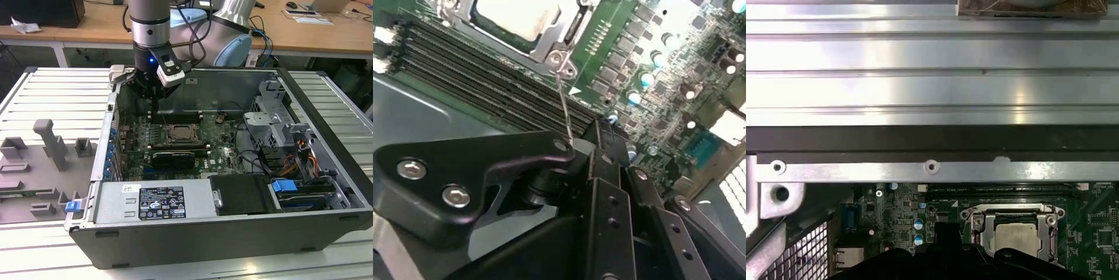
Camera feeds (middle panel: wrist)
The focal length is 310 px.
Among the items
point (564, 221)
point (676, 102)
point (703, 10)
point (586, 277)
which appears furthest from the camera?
point (676, 102)

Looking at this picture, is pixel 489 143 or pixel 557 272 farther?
pixel 489 143

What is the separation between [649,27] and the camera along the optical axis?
0.617ft

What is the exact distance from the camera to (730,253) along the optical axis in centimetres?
9.3

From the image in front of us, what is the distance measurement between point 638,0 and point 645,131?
0.087 metres

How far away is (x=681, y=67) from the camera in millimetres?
198

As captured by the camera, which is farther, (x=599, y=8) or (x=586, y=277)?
(x=599, y=8)

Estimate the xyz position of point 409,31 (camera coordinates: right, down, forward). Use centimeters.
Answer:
(-9.2, -6.7, 19.9)

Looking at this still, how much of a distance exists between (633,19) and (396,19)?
0.454ft

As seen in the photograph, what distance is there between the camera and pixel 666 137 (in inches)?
8.78

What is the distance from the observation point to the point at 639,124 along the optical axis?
220mm

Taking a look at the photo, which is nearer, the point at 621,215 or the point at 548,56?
the point at 621,215

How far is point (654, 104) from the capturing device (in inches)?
8.33

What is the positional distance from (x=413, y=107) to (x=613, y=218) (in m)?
0.174

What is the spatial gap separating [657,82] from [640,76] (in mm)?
14

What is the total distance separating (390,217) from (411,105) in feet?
0.519

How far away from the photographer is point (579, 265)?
67 millimetres

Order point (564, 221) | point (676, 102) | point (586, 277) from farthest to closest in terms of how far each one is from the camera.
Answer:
point (676, 102) > point (564, 221) > point (586, 277)

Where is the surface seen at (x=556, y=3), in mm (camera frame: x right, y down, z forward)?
(-1, -78, 182)

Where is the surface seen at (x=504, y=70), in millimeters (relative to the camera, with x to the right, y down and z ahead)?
(-36, -46, 209)

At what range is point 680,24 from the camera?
18.6cm

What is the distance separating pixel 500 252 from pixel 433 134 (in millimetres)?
150

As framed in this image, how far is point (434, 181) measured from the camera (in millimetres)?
72
